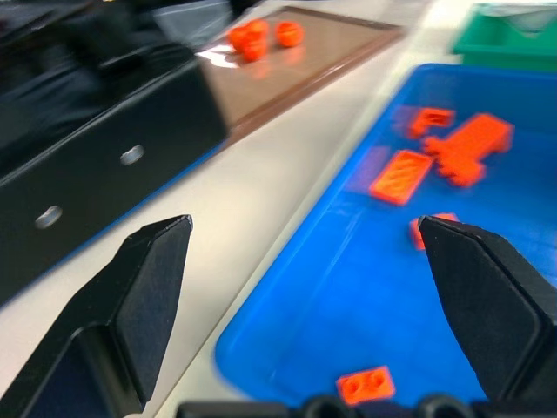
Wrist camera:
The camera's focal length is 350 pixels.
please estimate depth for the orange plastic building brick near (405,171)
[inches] 11.8 in
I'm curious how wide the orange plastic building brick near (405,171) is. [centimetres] 3.2 cm
